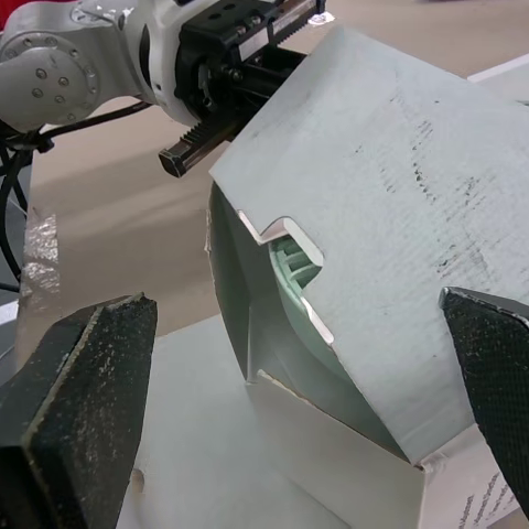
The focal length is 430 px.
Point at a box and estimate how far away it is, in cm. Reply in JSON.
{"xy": [413, 184], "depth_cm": 12.1}
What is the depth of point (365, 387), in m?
0.10
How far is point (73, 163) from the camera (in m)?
0.41
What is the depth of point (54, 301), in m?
0.27
